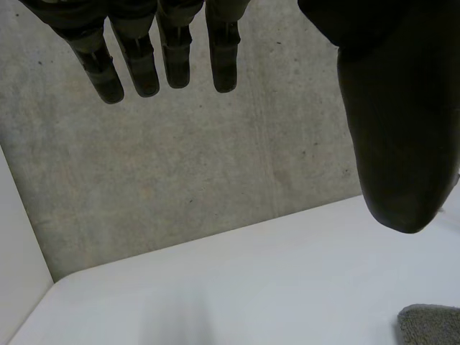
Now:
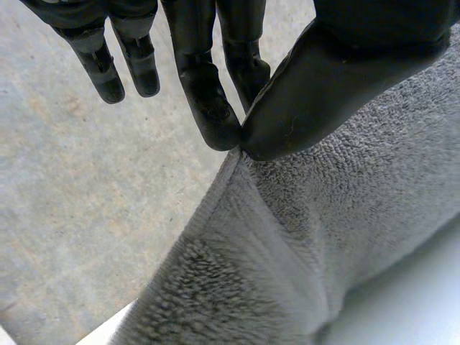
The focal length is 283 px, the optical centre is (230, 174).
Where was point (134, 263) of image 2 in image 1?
[147, 225]
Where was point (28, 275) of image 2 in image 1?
[64, 204]
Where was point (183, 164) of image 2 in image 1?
[219, 157]
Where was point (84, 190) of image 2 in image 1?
[127, 151]
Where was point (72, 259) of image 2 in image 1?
[100, 204]
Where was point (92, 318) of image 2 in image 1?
[101, 255]
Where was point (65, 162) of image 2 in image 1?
[120, 123]
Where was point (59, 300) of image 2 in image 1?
[81, 231]
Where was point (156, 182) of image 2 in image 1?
[189, 164]
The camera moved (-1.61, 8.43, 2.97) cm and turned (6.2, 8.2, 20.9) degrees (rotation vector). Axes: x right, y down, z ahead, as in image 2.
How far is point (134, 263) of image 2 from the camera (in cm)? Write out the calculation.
Same point in image 1: (147, 225)
Lens distortion: small
Corrected for the turn = (147, 225) rotated by (-6.2, -8.2, -20.9) degrees = (130, 297)
Shift in y = 297 - 263 = 34 px
Pixels from centre = 297 - 174 = 123 px
Depth = (focal length · move down - pixels from centre · move ahead) / shift = (283 · 8.43 - 123 · 2.97) / 34 = (2385.69 - 365.31) / 34 = 2020.38 / 34 = 59.4 cm
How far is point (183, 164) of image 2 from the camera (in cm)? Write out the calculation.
Same point in image 1: (219, 157)
Lens distortion: small
Corrected for the turn = (219, 157) rotated by (-6.2, -8.2, -20.9) degrees = (179, 200)
Shift in y = 200 - 164 = 36 px
Pixels from centre = 200 - 174 = 26 px
Depth = (focal length · move down - pixels from centre · move ahead) / shift = (283 · 8.43 - 26 · 2.97) / 36 = (2385.69 - 77.22) / 36 = 2308.47 / 36 = 64.1 cm
